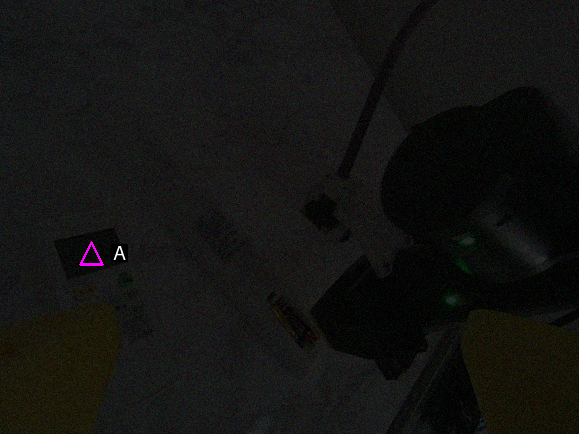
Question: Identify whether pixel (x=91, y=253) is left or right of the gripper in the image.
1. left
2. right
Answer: 1.

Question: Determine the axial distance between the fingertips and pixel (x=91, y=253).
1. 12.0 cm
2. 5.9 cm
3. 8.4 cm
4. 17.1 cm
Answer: 1.

